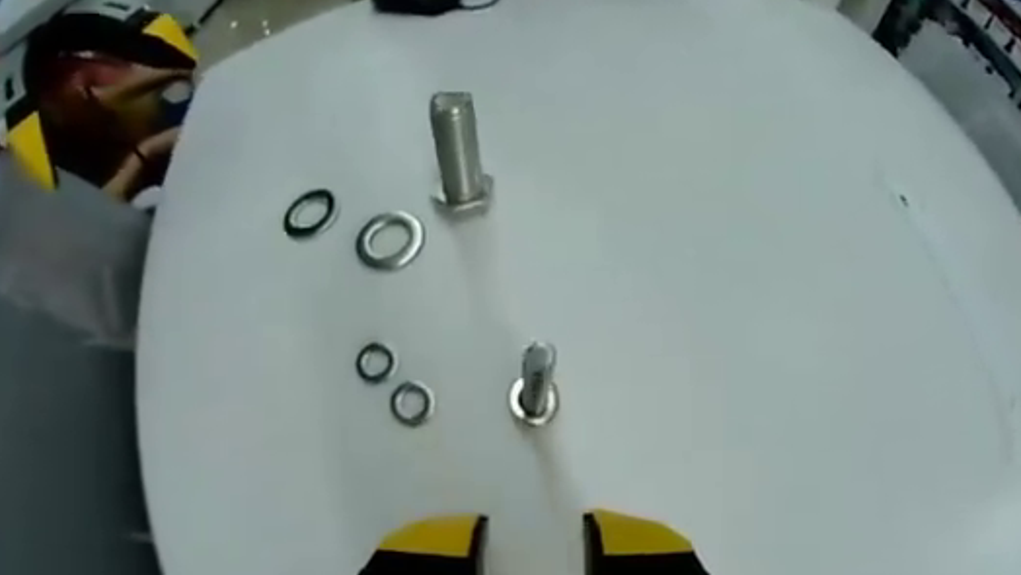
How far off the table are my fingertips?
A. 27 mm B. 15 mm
A. 27 mm
